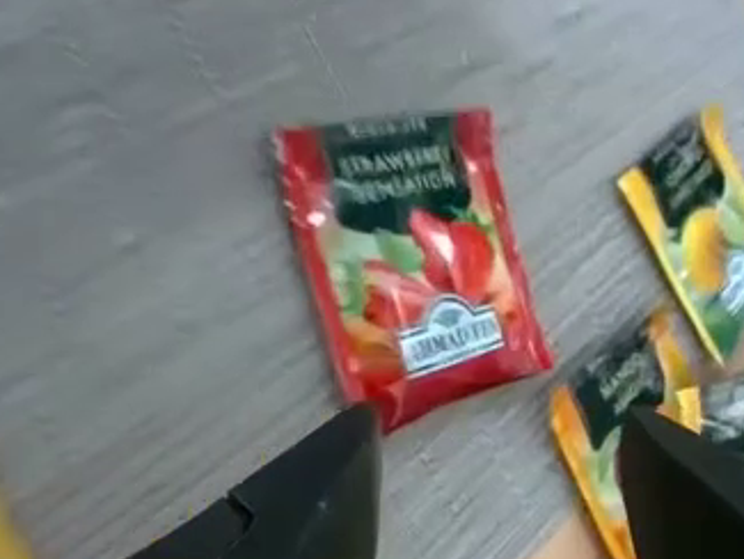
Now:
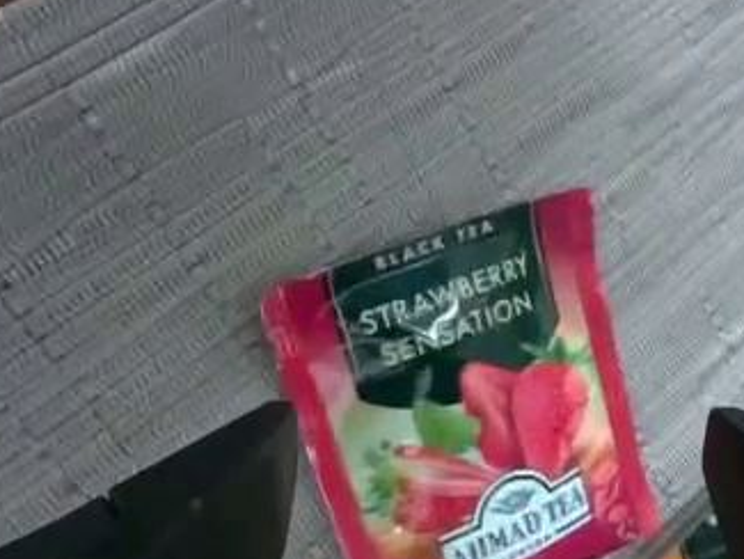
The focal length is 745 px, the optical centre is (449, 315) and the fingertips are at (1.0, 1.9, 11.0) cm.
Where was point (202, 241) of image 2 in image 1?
[233, 95]
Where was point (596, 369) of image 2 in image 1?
[499, 237]
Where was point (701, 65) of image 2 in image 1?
[554, 55]
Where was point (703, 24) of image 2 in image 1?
[553, 30]
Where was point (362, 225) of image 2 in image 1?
[339, 106]
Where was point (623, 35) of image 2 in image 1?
[503, 27]
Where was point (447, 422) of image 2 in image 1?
[401, 250]
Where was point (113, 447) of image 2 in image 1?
[169, 225]
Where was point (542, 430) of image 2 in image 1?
[466, 270]
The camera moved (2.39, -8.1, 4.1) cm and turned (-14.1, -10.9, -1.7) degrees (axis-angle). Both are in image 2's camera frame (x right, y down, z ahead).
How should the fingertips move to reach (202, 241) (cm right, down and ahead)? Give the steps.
Same point in image 1: (233, 95)
Lens distortion: small
With the camera's turn undone = (233, 95) rotated by (14.1, 10.9, 1.7) degrees = (375, -117)
Shift in y = -117 − 241 = -358 px
Pixels from centre = -117 − 315 = -432 px
Depth = (focal length × move down − pixels from centre × move ahead) / shift = (745 × (-8.1) − (-432) × 4.1) / (-358) = (-6034.5 − (-1771.2)) / (-358) = -4263.3 / (-358) = 11.9 cm
Right of the camera = (x − centre x) × depth / focal length = (202 − 449) × 11.9 / 745 = -3.9 cm
Down from the camera = (y − centre y) × depth / focal length = (241 − 315) × 11.9 / 745 = -1.2 cm
From the fingertips = (right, down, depth) − fingertips = (-3.9, -1.2, 11.9) − (1.0, 1.9, 11.0) = (-4.9, -3.1, 0.9) cm
Between the fingers? no
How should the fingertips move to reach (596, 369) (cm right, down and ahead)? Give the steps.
Same point in image 1: (499, 237)
Lens distortion: small
With the camera's turn undone = (499, 237) rotated by (14.1, 10.9, 1.7) degrees = (659, 40)
Shift in y = 40 − 369 = -329 px
Pixels from centre = 40 − 315 = -275 px
Depth = (focal length × move down − pixels from centre × move ahead) / shift = (745 × (-8.1) − (-275) × 4.1) / (-329) = (-6034.5 − (-1127.5)) / (-329) = -4907 / (-329) = 14.9 cm
Right of the camera = (x − centre x) × depth / focal length = (596 − 449) × 14.9 / 745 = 2.9 cm
Down from the camera = (y − centre y) × depth / focal length = (369 − 315) × 14.9 / 745 = 1.1 cm
From the fingertips = (right, down, depth) − fingertips = (2.9, 1.1, 14.9) − (1.0, 1.9, 11.0) = (1.9, -0.8, 3.9) cm
Between the fingers? no
